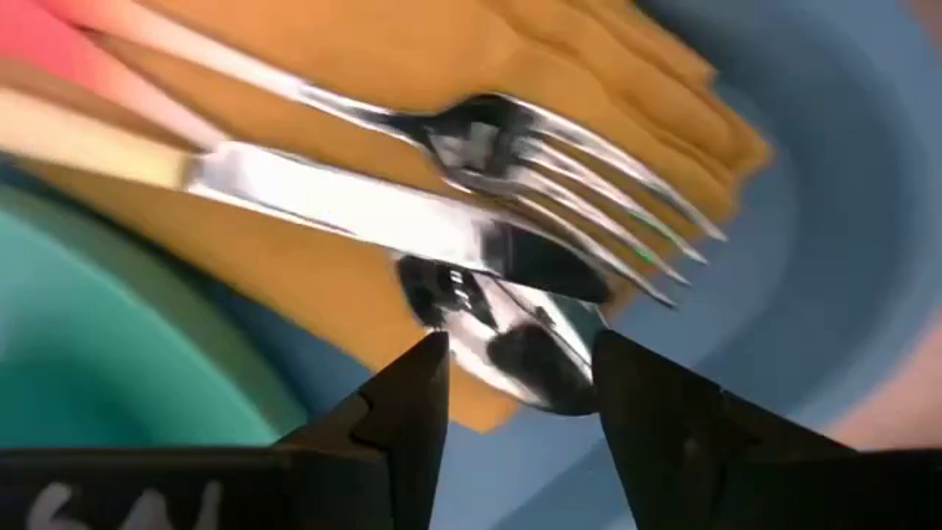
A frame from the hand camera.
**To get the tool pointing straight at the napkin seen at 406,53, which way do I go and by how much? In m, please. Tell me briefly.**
Just 0.024 m to the left and 0.063 m up.

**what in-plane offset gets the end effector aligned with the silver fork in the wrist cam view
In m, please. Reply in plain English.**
0.009 m to the left and 0.046 m up, then it's aligned.

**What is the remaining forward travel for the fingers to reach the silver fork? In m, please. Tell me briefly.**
0.008 m forward.

